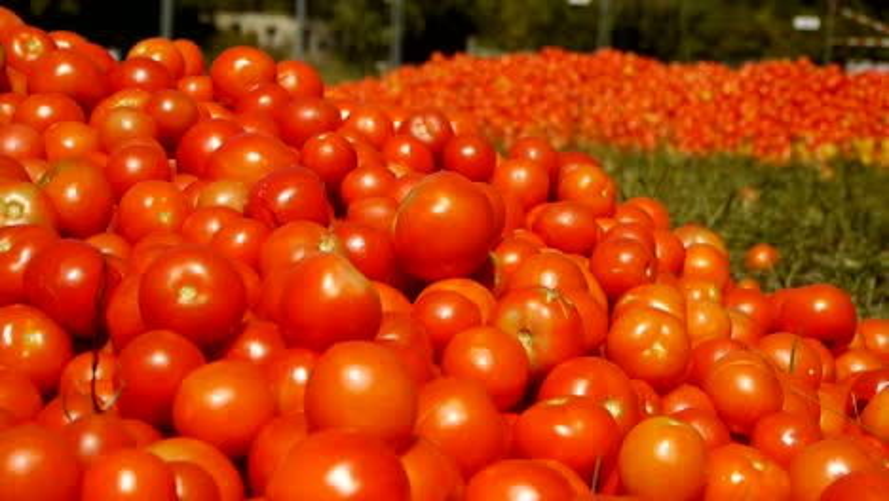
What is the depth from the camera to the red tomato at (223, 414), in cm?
57.6
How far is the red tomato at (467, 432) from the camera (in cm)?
58.7
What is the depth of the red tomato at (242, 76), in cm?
104.8
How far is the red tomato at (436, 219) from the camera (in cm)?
72.2
